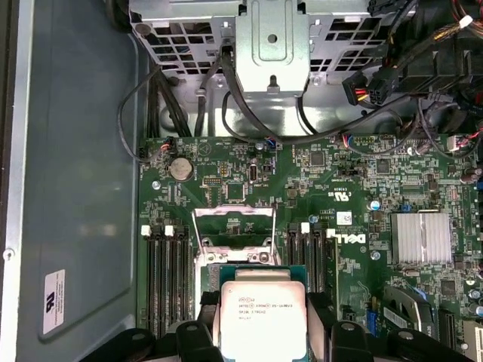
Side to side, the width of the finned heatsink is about 47 mm.
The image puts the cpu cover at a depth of 267 mm.
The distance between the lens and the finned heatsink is 249 mm.
